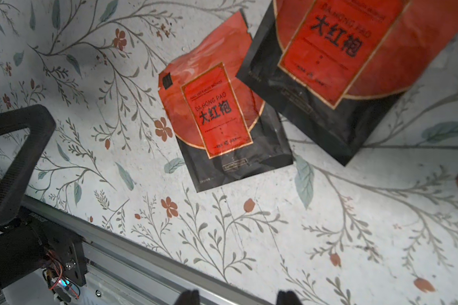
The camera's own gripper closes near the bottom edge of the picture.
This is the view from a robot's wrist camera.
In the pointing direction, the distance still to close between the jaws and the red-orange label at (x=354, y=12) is 7 centimetres.
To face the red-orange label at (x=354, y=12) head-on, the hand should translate 5 centimetres right and 9 centimetres up.
